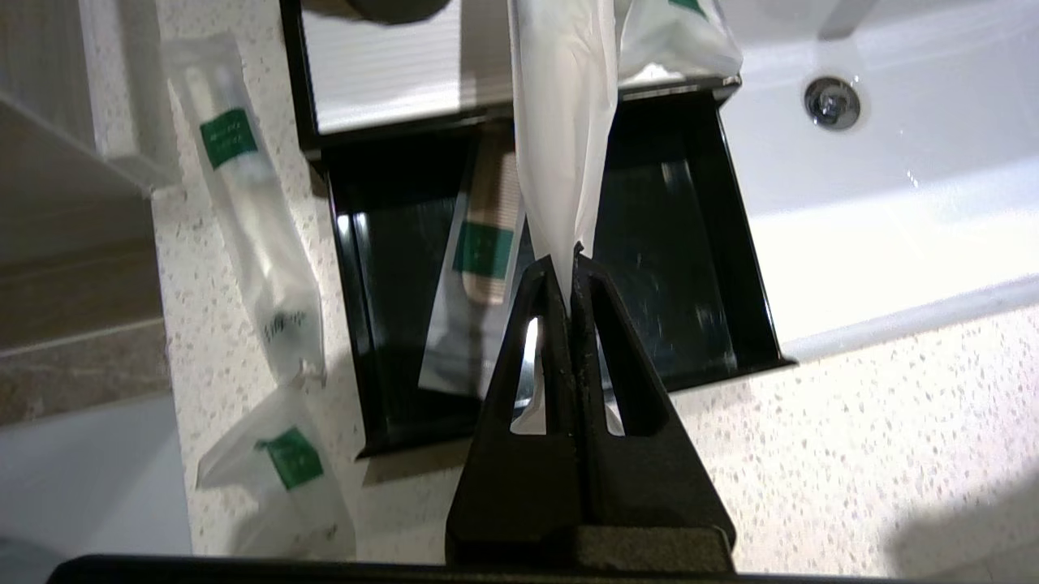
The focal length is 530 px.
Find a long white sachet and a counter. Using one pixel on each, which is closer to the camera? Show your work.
Long white sachet: at (560, 122), depth ≈ 12.6 cm
Counter: at (812, 454), depth ≈ 29.4 cm
Comparison: 12.6 < 29.4
Answer: long white sachet
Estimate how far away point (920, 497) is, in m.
0.296
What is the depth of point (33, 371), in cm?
50.6
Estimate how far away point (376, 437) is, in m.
0.243
